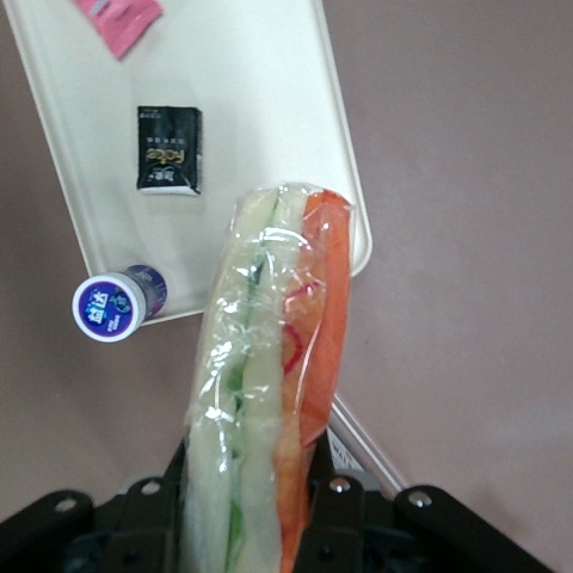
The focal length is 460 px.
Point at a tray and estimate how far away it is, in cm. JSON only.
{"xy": [251, 62], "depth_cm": 40.3}
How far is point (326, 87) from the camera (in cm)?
40.3
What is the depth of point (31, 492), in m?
0.489
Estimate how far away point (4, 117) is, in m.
0.423
